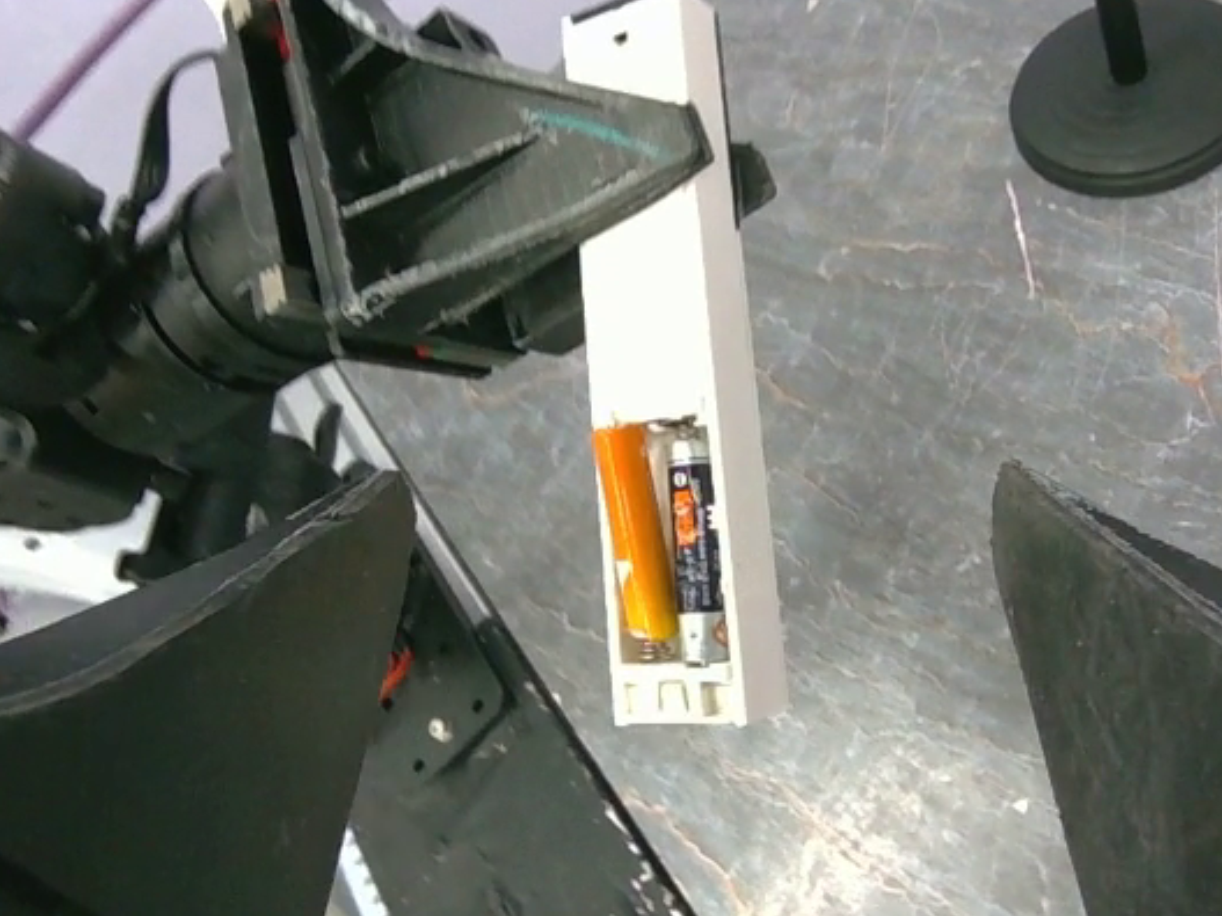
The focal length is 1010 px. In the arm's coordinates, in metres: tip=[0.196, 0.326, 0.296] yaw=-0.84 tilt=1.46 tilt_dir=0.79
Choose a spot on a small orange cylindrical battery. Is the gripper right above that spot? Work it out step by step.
Small orange cylindrical battery: pixel (631, 536)
Where the gripper would land: (1036, 791)
Error right in the picture ≈ -0.033 m
Error up in the picture ≈ 0.012 m
Picture right, in the arm's axes = (cos(yaw), sin(yaw)) = (cos(-0.84), sin(-0.84)) = (0.667, -0.745)
Picture up, in the arm's axes = (-sin(yaw), cos(yaw)) = (0.745, 0.667)
Move = error right × picture right + error up × picture up = -0.033 × (0.667, -0.745) + 0.012 × (0.745, 0.667) = (-0.013, 0.033) m
Goal = tip + move = (0.196, 0.326) + (-0.013, 0.033) = (0.183, 0.359) m
Length of the move = √((-0.013)² + 0.033²) = 0.035 m
Lined up (within 0.02 m)? 0.035 ≥ 0.02, so no
